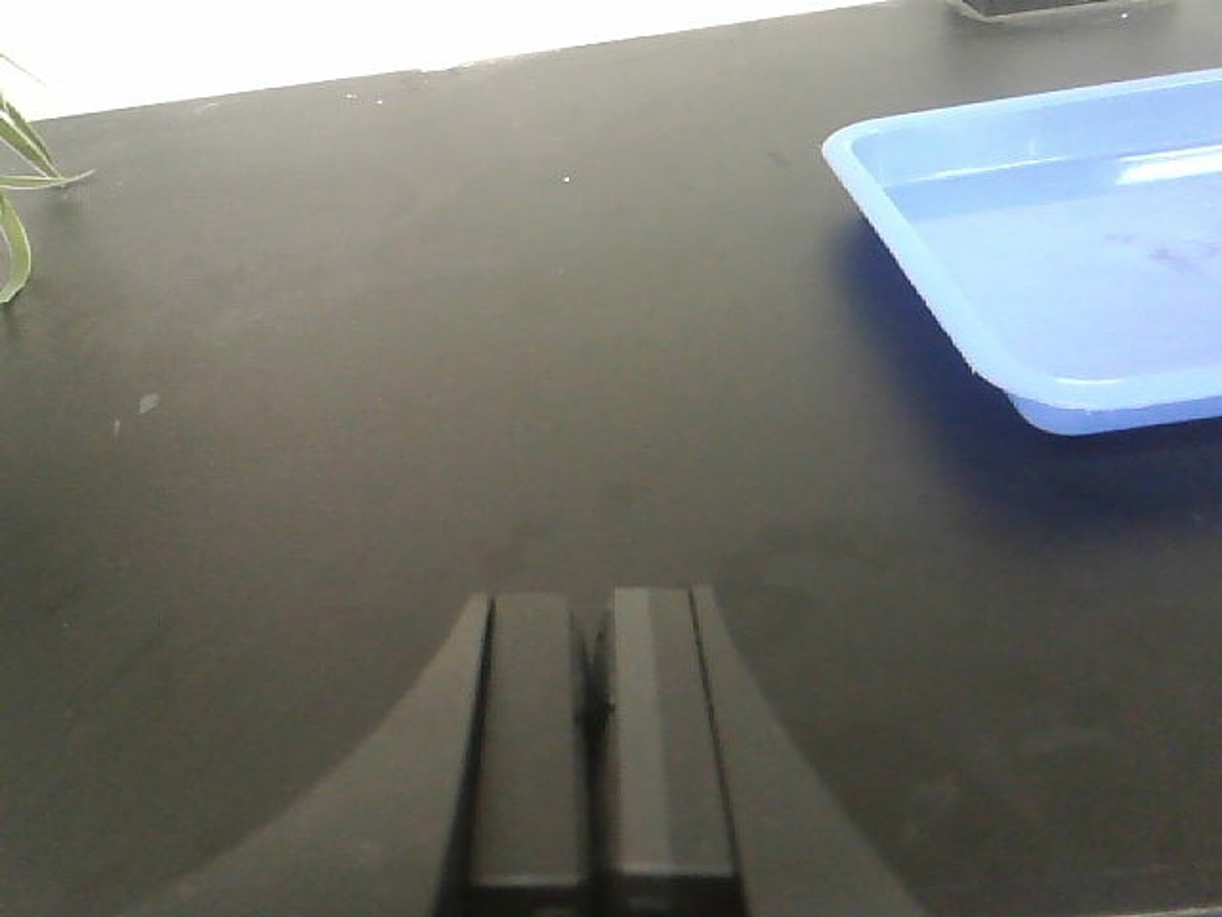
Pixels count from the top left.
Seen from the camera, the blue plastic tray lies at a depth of 415 mm.
